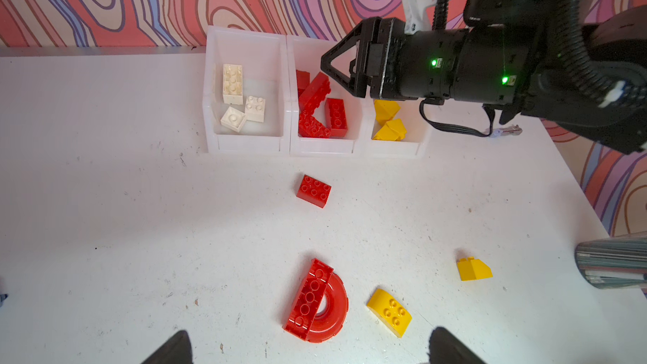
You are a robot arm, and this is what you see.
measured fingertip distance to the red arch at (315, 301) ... 24 centimetres
